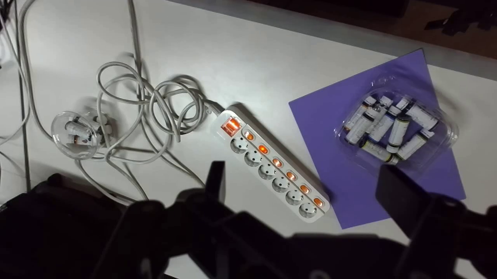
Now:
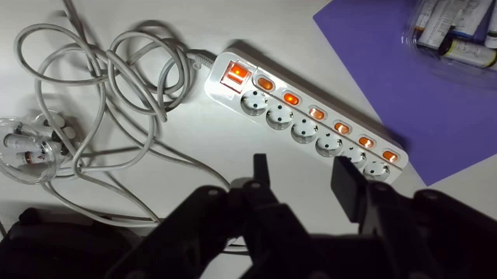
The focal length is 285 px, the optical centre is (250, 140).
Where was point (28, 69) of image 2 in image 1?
[100, 86]
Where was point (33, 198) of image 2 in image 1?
[63, 167]
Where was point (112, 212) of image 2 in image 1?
[118, 192]
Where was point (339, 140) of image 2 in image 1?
[288, 183]
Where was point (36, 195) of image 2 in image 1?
[67, 165]
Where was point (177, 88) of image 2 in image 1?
[191, 120]
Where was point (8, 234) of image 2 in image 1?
[34, 189]
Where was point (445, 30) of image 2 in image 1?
[360, 135]
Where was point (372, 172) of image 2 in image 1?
[306, 209]
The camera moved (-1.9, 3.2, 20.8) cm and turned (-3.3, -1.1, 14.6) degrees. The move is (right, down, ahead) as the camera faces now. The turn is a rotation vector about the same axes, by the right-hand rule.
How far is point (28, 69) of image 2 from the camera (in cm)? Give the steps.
Match in image 1: (100, 86)
Lens distortion: small
Corrected for the turn = (100, 86) rotated by (3.3, 1.1, -14.6) degrees = (95, 109)
Shift in x = 95 - 28 = 67 px
Pixels from centre = 95 - 250 = -155 px
Depth = (focal length * move right - pixels from centre * move ahead) / shift = (285 * (-1.9) - (-155) * 20.8) / 67 = (-541.5 - (-3224)) / 67 = 2682.5 / 67 = 40.0 cm
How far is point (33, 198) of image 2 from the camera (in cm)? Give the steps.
Match in image 1: (63, 167)
Lens distortion: small
Corrected for the turn = (63, 167) rotated by (3.3, 1.1, -14.6) degrees = (83, 195)
Shift in x = 83 - 33 = 50 px
Pixels from centre = 83 - 250 = -167 px
Depth = (focal length * move right - pixels from centre * move ahead) / shift = (285 * (-1.9) - (-167) * 20.8) / 50 = (-541.5 - (-3473.6)) / 50 = 2932.1 / 50 = 58.6 cm
